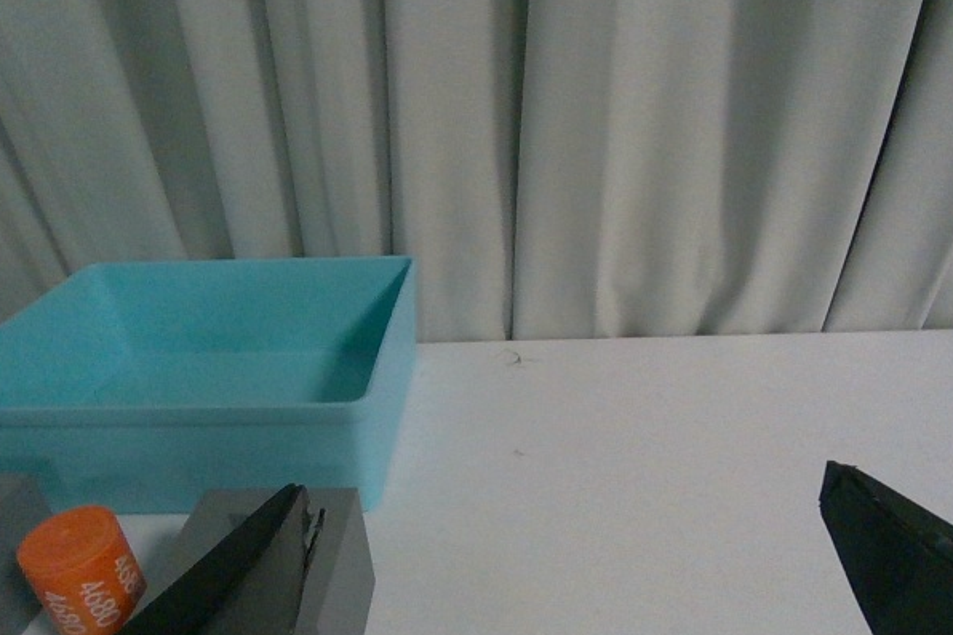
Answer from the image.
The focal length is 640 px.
In the wrist camera view, aligning the jaws with the orange cylinder @ (77, 562) takes a move of 224 millimeters to the left and 193 millimeters down.
Moving straight along its axis, the tool tip reaches the level of the orange cylinder @ (77, 562) after 152 millimeters.
